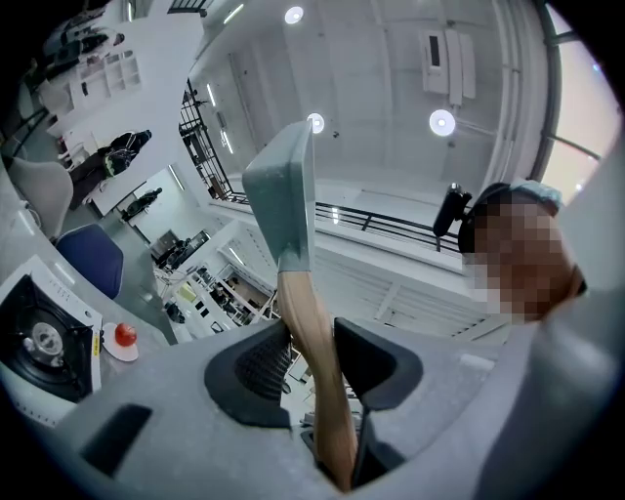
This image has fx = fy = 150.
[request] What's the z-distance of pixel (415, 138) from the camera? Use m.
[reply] 2.68
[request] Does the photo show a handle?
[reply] Yes.
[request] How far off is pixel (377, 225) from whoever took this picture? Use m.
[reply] 2.40
